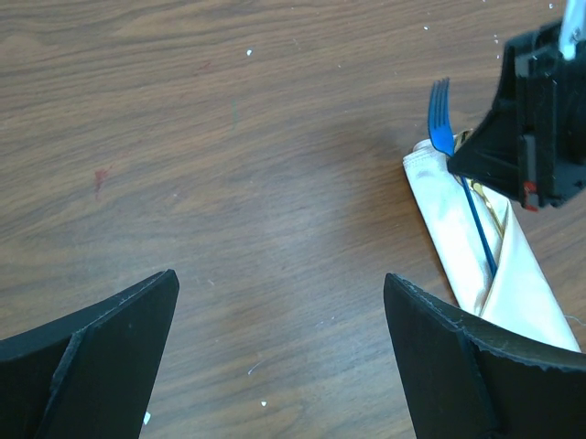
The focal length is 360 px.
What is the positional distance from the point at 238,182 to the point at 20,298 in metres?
0.187

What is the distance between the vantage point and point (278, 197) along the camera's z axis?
0.312m

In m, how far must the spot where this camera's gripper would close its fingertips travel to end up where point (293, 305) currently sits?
0.154

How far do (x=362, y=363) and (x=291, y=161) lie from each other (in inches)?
7.22

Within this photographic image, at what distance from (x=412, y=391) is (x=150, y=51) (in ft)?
1.120

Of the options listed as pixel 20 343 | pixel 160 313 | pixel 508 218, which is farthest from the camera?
pixel 508 218

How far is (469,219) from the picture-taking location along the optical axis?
32.0 cm

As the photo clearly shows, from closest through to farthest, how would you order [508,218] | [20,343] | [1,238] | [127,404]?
[20,343], [127,404], [1,238], [508,218]

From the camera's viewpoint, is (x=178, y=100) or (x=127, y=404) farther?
(x=178, y=100)

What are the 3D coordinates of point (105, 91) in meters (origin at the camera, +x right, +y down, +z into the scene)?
(-0.168, -0.114, 0.308)

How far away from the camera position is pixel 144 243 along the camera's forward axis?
0.287 metres

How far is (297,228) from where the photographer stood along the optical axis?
309 millimetres

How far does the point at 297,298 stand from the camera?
0.975ft

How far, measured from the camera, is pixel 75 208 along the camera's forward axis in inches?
11.20

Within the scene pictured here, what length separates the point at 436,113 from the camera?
28.5cm

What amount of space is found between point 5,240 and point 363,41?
0.362 m

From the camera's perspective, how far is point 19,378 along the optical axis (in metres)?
0.064

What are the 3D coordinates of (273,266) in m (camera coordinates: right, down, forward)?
(-0.021, 0.037, 0.299)

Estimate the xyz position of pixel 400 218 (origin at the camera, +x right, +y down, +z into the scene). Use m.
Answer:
(0.093, -0.004, 0.326)

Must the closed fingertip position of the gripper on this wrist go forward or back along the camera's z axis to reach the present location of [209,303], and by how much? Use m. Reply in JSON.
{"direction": "forward", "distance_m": 0.137}

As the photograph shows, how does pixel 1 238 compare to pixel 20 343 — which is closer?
pixel 20 343

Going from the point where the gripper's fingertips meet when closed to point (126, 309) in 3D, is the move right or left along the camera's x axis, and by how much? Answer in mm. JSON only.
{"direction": "left", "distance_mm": 42}

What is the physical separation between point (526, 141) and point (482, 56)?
0.231m

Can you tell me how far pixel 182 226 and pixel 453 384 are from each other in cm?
25.1

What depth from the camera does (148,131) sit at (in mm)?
306

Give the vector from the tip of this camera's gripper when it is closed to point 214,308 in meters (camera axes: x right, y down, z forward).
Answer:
(-0.059, 0.045, 0.137)

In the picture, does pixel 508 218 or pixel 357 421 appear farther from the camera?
pixel 508 218
